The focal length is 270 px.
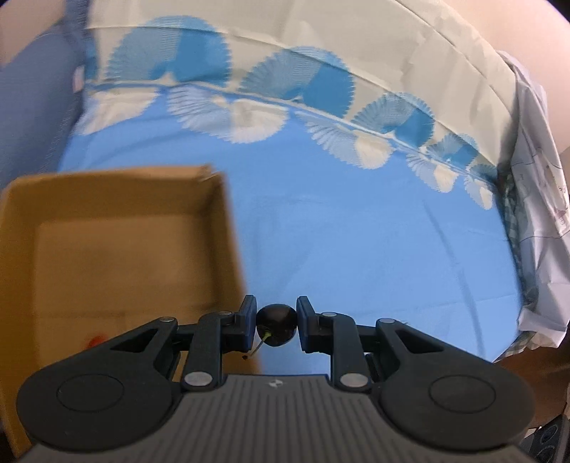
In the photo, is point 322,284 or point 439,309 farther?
point 439,309

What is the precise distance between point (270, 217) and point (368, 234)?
0.658 feet

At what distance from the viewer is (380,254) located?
0.50 metres

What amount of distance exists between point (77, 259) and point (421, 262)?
0.64 meters

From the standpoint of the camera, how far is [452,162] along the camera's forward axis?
2.515 feet

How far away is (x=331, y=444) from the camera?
4.0cm

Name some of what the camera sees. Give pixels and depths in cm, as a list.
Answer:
- dark cherry (277, 324): 12.8 cm
- blue fan-print cloth (374, 249): 49.6 cm

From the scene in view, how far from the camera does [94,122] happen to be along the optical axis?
403 millimetres

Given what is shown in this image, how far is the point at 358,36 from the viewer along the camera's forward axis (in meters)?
0.43

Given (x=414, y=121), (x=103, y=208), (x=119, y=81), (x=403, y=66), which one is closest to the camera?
(x=103, y=208)

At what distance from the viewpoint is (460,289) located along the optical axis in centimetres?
54.2

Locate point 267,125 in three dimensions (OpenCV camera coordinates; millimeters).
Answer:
(-22, -237, 522)

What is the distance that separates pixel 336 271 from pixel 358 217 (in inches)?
5.21

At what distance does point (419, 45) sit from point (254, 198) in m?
0.54

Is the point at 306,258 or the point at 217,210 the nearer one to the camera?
the point at 217,210

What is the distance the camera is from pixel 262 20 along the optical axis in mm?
385

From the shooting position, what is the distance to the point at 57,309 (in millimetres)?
245

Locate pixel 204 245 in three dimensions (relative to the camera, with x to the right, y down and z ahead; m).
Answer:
(-0.102, 0.010, 0.356)
